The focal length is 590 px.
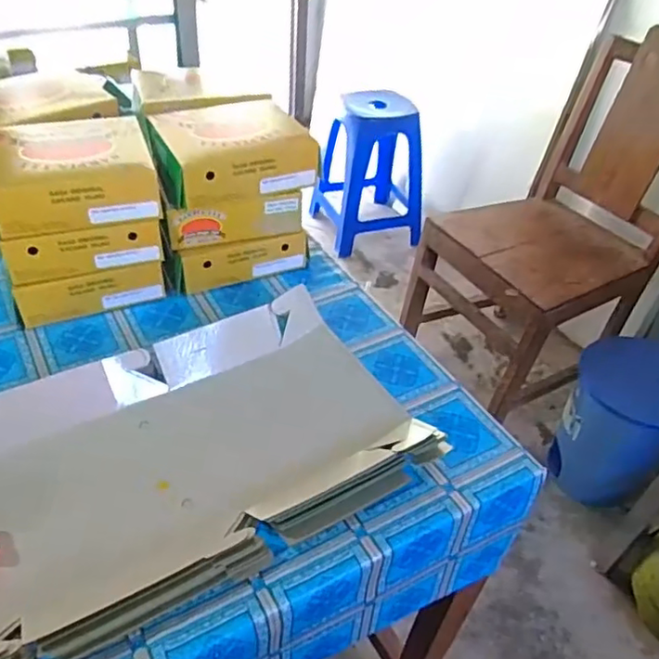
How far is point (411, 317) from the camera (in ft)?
5.365

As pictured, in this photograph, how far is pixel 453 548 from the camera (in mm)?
517

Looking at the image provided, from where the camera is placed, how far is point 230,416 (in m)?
0.539

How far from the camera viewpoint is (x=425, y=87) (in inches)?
85.08

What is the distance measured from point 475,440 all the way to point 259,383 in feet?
0.697

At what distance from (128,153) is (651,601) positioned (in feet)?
3.905

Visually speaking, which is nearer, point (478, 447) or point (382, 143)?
point (478, 447)

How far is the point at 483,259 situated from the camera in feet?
4.612

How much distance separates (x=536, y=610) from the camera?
1134mm

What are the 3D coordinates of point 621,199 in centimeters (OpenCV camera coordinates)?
(69.0, -29.8, 145.3)

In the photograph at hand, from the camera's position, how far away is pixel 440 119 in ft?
6.983

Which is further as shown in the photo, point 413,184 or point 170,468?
point 413,184

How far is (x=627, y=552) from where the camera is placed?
1190 millimetres

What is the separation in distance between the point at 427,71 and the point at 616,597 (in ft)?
5.715

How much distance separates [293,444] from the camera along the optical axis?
20.80 inches

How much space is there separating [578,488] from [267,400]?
1042 millimetres

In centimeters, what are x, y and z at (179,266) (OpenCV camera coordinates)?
(-17.0, -6.7, 67.4)

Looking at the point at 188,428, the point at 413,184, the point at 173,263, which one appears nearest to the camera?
the point at 188,428

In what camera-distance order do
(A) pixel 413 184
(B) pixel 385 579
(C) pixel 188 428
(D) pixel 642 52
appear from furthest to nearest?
(A) pixel 413 184, (D) pixel 642 52, (C) pixel 188 428, (B) pixel 385 579

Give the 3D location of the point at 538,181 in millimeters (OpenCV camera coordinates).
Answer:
(574, -394, 1688)

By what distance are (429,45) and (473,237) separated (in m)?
0.989

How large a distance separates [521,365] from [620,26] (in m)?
0.860

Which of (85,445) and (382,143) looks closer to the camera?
(85,445)
